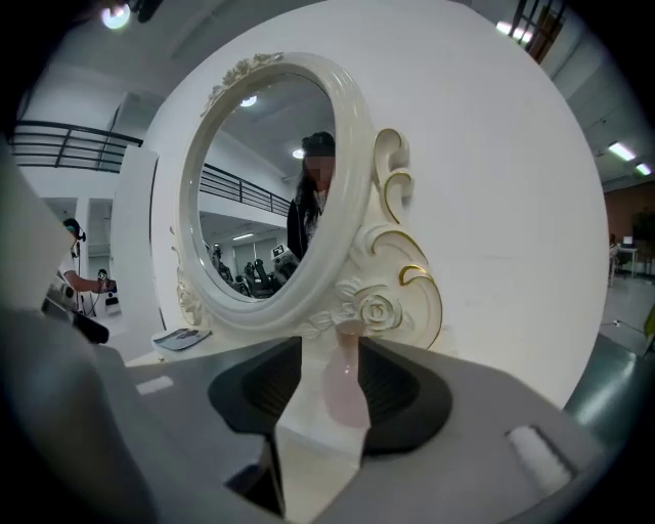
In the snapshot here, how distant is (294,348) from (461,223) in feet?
0.692

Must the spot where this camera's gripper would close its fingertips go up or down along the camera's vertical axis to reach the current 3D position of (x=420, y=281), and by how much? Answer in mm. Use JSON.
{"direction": "up", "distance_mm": 29}

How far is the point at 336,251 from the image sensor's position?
191mm

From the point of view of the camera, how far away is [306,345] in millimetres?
234

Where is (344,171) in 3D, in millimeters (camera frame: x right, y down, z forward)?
(21, -112, 175)

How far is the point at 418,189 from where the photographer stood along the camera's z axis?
0.155 m

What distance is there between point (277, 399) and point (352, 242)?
168mm

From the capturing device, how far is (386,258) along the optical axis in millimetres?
180

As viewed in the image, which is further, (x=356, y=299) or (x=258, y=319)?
(x=258, y=319)

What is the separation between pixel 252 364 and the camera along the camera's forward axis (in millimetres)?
62

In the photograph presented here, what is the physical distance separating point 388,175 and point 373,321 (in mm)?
176

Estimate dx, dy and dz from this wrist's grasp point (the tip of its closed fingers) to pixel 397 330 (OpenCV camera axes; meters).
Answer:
(0.095, 0.033, 0.069)

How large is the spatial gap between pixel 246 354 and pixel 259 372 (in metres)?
0.016

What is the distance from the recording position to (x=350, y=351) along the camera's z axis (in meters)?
0.203

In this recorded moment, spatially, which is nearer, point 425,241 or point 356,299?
point 425,241

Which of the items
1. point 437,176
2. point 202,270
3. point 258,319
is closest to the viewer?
point 437,176

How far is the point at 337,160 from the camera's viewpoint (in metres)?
0.176

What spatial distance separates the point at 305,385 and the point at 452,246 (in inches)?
10.49

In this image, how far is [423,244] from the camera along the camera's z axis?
161 mm

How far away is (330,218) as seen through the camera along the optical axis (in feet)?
0.618

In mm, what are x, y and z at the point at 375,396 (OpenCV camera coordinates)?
(29, 84, 76)

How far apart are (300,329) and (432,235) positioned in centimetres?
22.8

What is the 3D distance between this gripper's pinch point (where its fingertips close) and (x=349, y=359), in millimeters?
144

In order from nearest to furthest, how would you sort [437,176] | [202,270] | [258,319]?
[437,176] → [258,319] → [202,270]

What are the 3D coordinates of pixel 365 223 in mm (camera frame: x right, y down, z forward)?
(46, -46, 181)

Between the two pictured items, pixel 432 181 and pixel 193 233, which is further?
pixel 193 233

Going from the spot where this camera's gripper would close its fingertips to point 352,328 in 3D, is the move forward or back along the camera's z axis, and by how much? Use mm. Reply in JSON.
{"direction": "forward", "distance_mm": 85}
